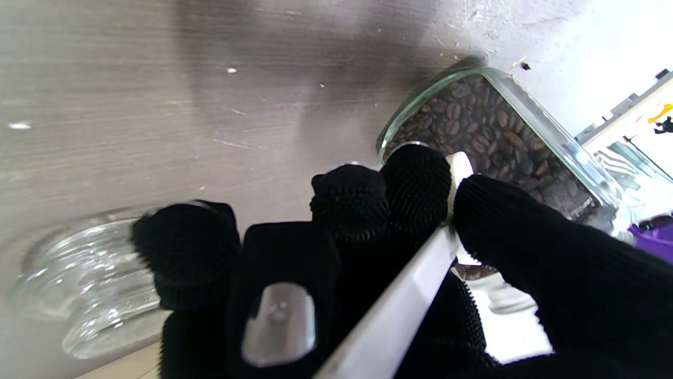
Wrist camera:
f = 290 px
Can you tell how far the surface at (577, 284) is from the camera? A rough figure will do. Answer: 6 cm.
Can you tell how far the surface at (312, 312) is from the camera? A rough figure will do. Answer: 5 cm.
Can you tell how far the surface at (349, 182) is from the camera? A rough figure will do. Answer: 7 cm.
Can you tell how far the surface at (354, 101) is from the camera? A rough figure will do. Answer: 17 cm.
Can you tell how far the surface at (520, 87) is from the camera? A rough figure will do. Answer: 18 cm.
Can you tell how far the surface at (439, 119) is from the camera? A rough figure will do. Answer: 18 cm.
